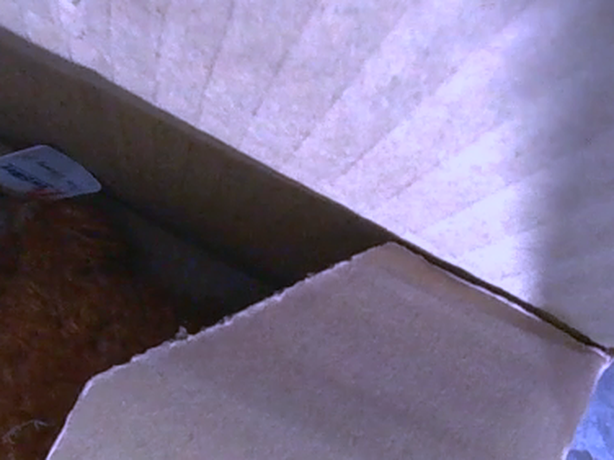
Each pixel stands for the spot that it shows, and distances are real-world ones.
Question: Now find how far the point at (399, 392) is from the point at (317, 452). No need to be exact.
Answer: 14 mm

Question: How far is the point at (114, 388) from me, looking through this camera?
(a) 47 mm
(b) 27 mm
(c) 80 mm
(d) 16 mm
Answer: c

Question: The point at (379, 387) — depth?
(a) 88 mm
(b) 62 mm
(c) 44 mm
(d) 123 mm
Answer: a

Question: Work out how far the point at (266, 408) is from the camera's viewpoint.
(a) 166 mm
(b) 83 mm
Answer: b

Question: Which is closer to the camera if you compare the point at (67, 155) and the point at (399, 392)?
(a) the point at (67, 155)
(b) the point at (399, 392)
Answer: b

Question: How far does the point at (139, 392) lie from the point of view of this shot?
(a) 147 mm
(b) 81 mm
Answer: b

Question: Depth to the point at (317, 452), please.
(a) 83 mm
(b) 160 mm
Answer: a

